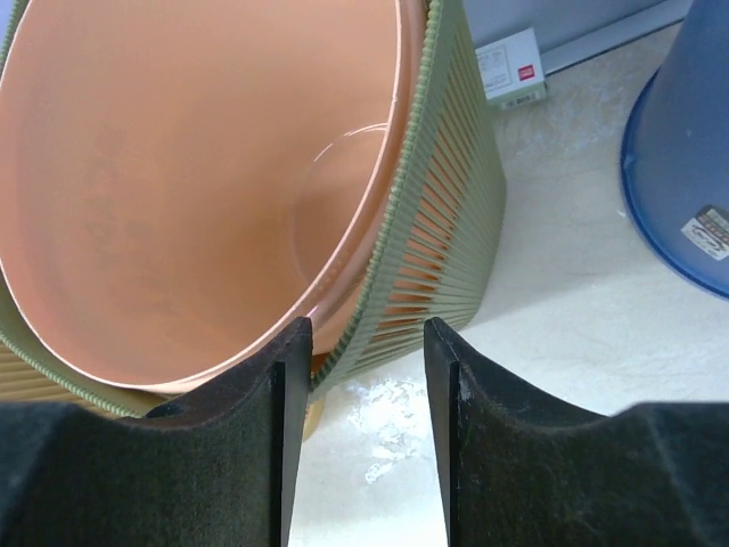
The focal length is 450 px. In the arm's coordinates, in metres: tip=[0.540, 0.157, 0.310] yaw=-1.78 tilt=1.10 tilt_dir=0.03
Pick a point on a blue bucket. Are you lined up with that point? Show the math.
Blue bucket: pixel (674, 154)
Going straight down, the gripper lands at: (368, 327)
Gap right in the picture: about 0.121 m
Gap up in the picture: about 0.103 m
Picture right, in the arm's axes = (cos(yaw), sin(yaw)) = (cos(-1.78), sin(-1.78)) = (-0.208, -0.978)
Picture up, in the arm's axes = (-sin(yaw), cos(yaw)) = (0.978, -0.208)
Move = gap right * picture right + gap up * picture up = 0.121 * (-0.208, -0.978) + 0.103 * (0.978, -0.208) = (0.076, -0.140) m
Target = tip + move = (0.540, 0.157) + (0.076, -0.140) = (0.616, 0.017) m
Distance to move = sqrt(0.076^2 + (-0.140)^2) = 0.159 m
Lined up (within 0.02 m)? 0.159 >= 0.02, so no
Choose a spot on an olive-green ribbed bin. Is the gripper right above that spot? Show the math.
Olive-green ribbed bin: pixel (428, 268)
Going straight down, the gripper lands at: (368, 327)
Gap right in the picture: about 0.003 m
Gap up in the picture: about 0.028 m
Picture right, in the arm's axes = (cos(yaw), sin(yaw)) = (cos(-1.78), sin(-1.78)) = (-0.208, -0.978)
Picture up, in the arm's axes = (-sin(yaw), cos(yaw)) = (0.978, -0.208)
Move = gap right * picture right + gap up * picture up = 0.003 * (-0.208, -0.978) + 0.028 * (0.978, -0.208) = (0.027, -0.009) m
Target = tip + move = (0.540, 0.157) + (0.027, -0.009) = (0.567, 0.148) m
Distance to move = sqrt(0.027^2 + (-0.009)^2) = 0.028 m
Lined up (within 0.02 m)? 0.028 >= 0.02, so no
